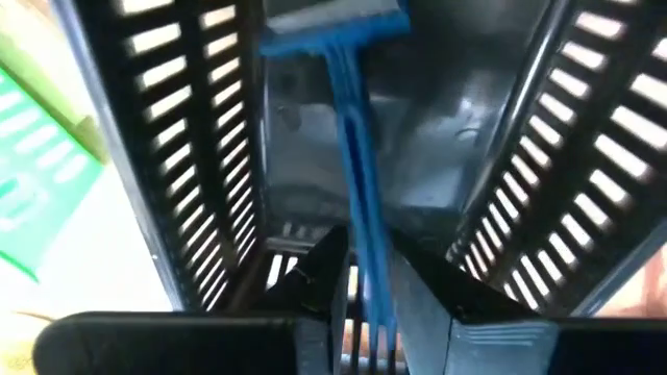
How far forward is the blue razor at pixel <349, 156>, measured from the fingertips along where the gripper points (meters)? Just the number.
0.008
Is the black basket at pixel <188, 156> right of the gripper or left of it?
left
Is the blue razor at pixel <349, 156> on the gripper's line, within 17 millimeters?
No.
